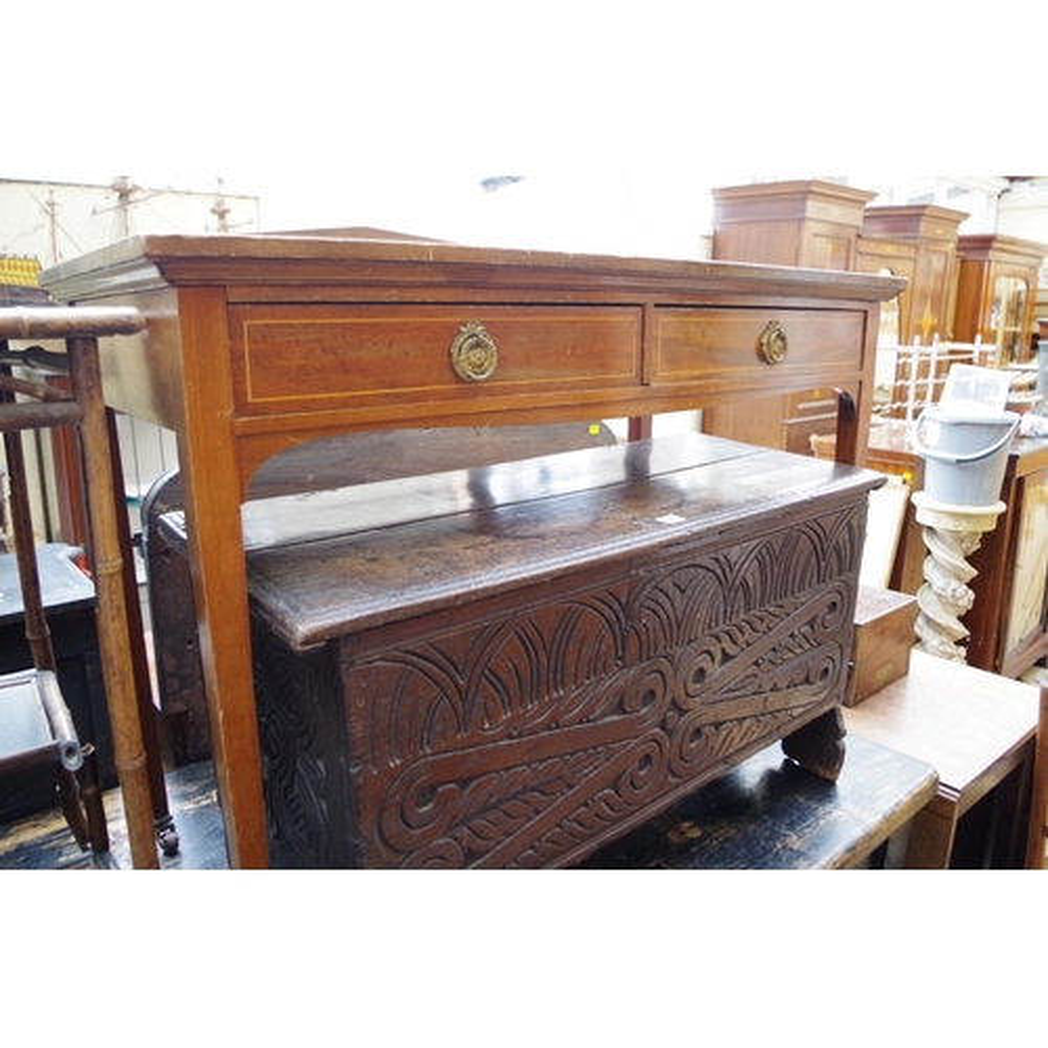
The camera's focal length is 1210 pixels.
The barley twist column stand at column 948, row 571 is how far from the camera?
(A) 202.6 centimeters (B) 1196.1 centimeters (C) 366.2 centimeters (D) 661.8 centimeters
(C) 366.2 centimeters
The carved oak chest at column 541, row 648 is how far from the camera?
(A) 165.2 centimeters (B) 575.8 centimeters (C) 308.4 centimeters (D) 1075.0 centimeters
(A) 165.2 centimeters
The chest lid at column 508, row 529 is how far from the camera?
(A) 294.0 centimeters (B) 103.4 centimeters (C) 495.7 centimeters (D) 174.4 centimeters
(D) 174.4 centimeters
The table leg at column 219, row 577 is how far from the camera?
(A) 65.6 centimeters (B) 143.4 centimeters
(B) 143.4 centimeters
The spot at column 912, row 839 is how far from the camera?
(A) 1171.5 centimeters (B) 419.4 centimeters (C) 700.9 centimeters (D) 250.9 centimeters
(D) 250.9 centimeters
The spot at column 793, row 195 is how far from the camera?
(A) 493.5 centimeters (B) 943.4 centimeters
(A) 493.5 centimeters
